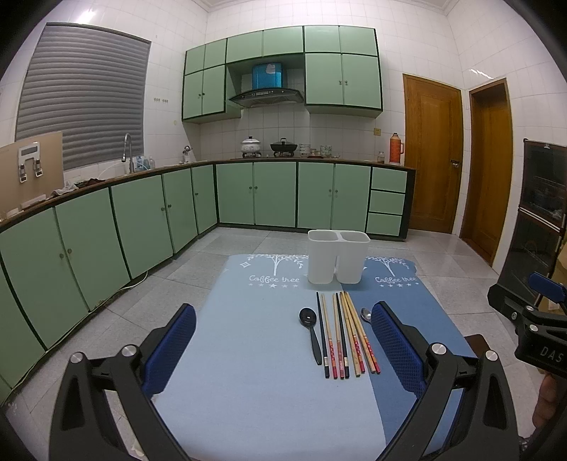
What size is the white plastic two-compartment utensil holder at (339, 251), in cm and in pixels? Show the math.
Actual size ≈ 13.3 cm
Edges: (338, 230), (338, 281)
Size in pixels = 281 - 230 = 51 px
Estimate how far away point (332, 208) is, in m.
2.130
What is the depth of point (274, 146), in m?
2.219
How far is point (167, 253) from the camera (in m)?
1.632
